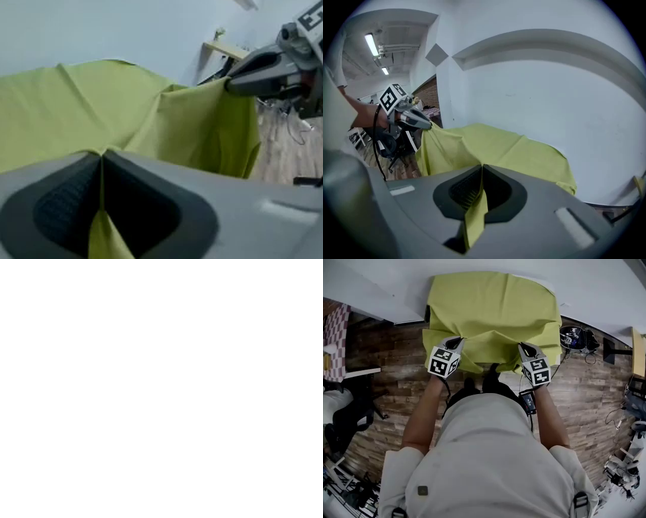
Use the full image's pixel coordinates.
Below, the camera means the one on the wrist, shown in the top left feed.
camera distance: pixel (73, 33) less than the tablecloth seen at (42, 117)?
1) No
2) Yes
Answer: 1) No
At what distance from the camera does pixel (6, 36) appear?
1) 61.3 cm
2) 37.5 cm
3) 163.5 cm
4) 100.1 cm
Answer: 2) 37.5 cm
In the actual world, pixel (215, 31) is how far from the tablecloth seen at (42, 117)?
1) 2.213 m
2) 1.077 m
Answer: 1) 2.213 m
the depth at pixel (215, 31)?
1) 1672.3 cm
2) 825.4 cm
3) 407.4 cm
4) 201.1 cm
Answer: 4) 201.1 cm
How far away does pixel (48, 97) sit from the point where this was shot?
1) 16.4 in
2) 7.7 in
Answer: 1) 16.4 in
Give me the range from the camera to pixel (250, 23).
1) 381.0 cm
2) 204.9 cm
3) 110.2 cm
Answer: 1) 381.0 cm
